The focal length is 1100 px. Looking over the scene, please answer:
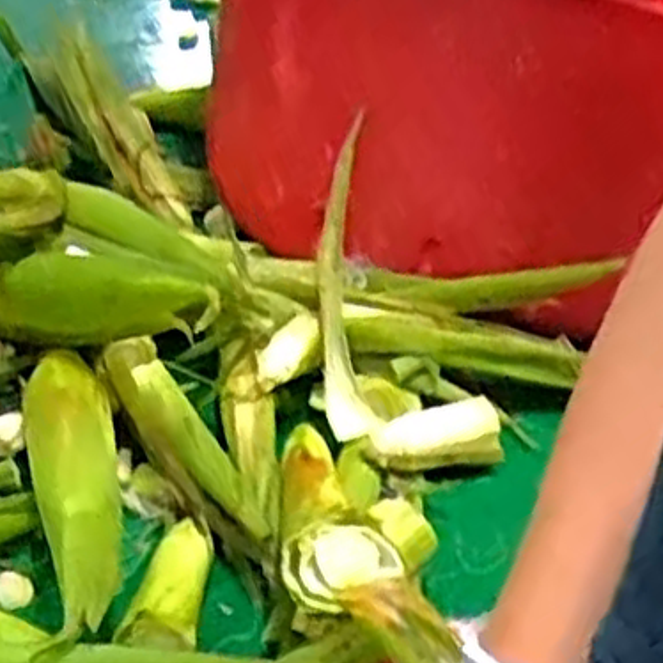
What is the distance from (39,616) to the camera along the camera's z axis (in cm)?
55.2

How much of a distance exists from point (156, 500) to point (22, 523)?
7.8 cm

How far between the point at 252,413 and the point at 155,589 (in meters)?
0.139

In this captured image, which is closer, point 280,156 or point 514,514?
point 514,514

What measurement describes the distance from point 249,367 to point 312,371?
4.9 centimetres

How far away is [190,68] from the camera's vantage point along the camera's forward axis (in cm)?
109.5

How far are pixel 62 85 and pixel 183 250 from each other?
25.5cm

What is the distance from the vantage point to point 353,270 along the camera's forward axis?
0.729 m

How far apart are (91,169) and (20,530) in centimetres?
33.8

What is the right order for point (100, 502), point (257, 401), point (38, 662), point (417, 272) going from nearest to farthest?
point (38, 662) → point (100, 502) → point (257, 401) → point (417, 272)

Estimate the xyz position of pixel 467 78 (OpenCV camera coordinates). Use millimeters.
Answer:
(83, -155, 698)

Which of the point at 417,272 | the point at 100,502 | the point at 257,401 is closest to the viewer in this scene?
the point at 100,502

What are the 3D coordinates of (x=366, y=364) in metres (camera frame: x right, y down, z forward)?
(0.021, 0.020, 0.675)

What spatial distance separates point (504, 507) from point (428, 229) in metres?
0.185

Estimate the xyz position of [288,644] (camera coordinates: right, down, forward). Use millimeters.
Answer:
(-21, 149, 522)

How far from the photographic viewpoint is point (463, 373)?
70.5 centimetres

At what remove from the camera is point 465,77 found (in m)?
0.698

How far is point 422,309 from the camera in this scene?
695 mm

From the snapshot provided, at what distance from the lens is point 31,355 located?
2.240 ft

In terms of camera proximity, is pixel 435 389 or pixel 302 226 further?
pixel 302 226

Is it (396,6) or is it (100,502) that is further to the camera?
(396,6)

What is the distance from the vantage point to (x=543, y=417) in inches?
27.79

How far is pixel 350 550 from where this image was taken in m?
0.496
